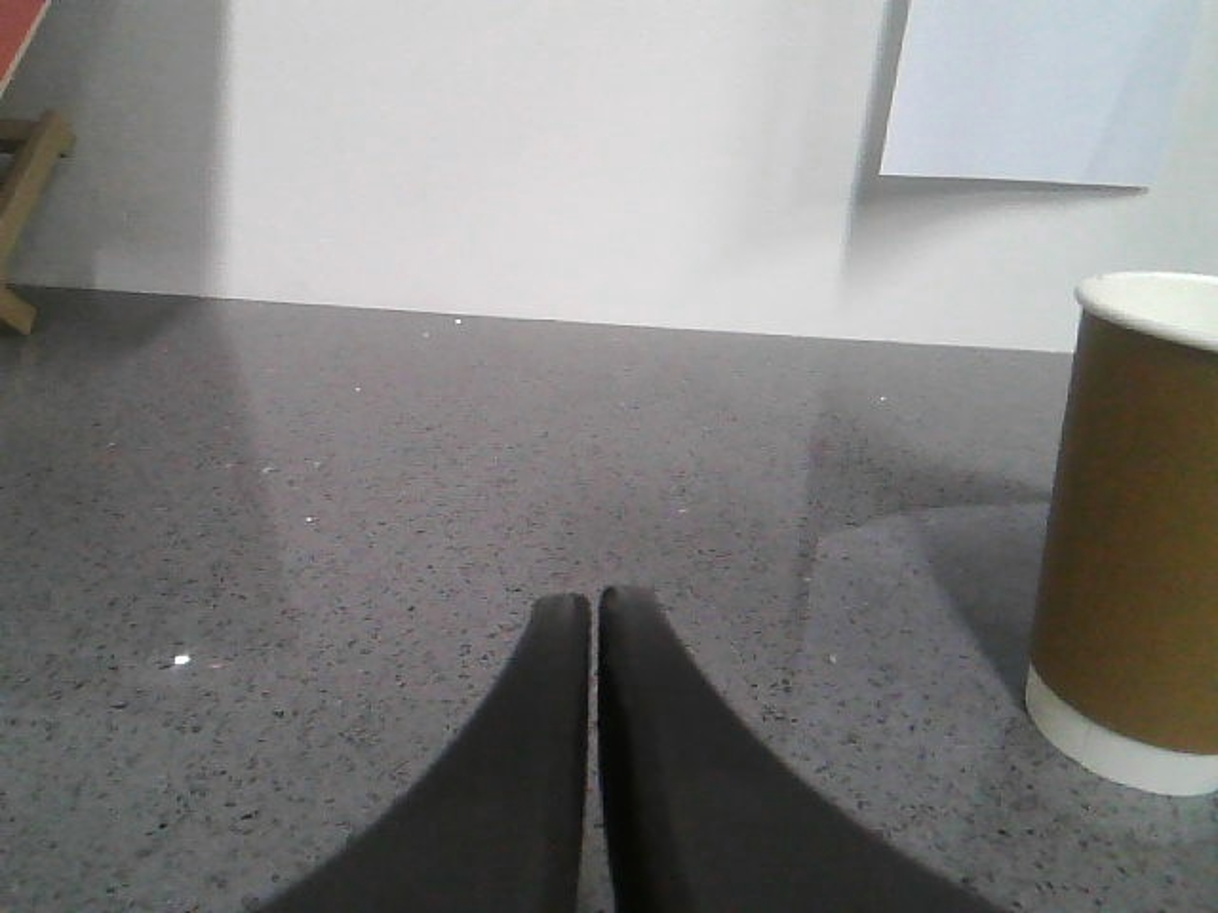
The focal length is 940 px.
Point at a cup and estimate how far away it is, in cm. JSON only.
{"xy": [1123, 676], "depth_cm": 25.8}
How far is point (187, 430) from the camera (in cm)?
45.5
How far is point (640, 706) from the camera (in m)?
0.088
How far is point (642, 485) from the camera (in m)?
0.420
